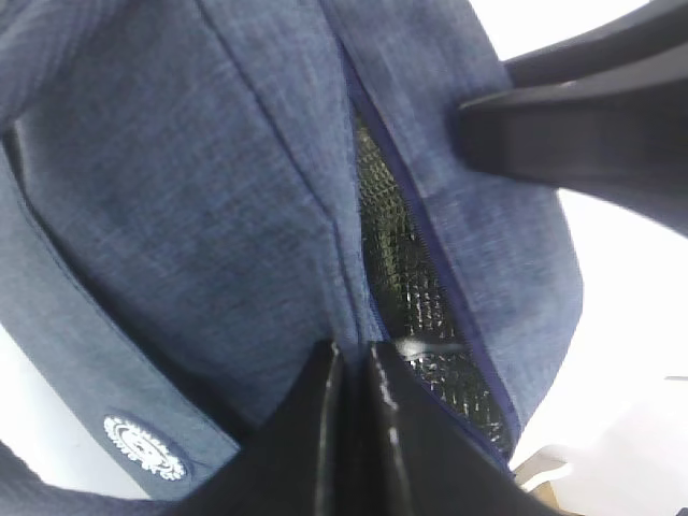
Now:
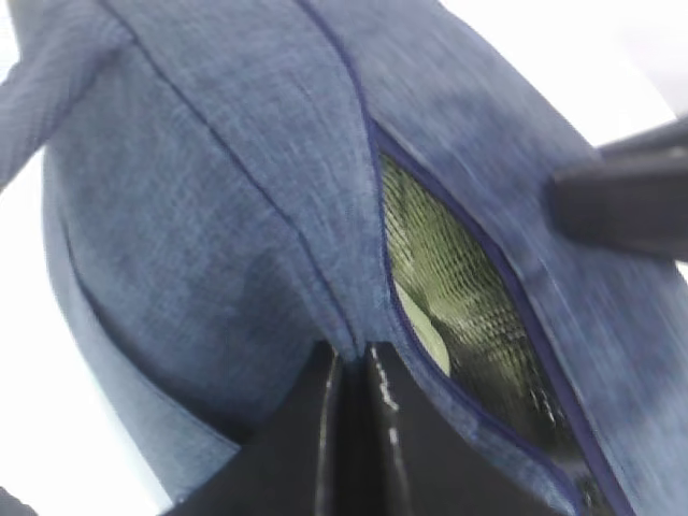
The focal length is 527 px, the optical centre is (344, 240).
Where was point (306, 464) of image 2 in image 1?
on the gripper
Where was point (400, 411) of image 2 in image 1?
on the gripper
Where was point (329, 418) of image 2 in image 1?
on the gripper
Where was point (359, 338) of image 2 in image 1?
moved
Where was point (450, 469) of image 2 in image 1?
on the gripper
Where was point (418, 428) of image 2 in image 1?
on the gripper
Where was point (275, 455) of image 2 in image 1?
on the gripper
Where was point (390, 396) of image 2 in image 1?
on the gripper
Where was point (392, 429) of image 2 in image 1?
on the gripper
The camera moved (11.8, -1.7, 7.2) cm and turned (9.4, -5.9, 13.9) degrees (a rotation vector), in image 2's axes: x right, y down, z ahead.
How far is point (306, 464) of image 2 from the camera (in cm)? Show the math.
In image 1: it moves with the camera, so can't triangulate
Depth ≈ 7.2 cm
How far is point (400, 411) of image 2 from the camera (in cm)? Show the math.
In image 1: it moves with the camera, so can't triangulate
Depth ≈ 8.7 cm
